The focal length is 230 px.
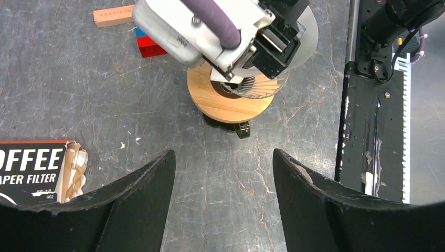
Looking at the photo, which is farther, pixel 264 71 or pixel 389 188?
pixel 389 188

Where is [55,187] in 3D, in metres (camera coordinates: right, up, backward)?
(-0.208, -0.074, -0.274)

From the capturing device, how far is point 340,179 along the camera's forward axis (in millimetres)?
381

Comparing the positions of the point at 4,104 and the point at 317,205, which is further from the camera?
the point at 4,104

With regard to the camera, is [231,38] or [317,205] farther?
[231,38]

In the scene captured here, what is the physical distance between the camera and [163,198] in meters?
0.118

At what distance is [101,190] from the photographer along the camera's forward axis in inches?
3.34

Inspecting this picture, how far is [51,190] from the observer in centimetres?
27.3

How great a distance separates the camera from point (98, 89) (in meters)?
0.375

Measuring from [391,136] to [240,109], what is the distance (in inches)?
12.12

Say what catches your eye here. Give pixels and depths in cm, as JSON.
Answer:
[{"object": "black base rail", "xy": [367, 104], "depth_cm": 42.2}]

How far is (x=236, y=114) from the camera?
28.8 cm

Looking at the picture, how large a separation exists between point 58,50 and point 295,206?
457mm

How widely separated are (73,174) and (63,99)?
0.443 ft

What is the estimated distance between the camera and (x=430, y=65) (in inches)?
18.16

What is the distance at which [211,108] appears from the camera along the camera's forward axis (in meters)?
0.287

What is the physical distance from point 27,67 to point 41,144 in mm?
167

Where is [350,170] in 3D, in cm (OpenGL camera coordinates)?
(21.3, -7.6, -38.6)
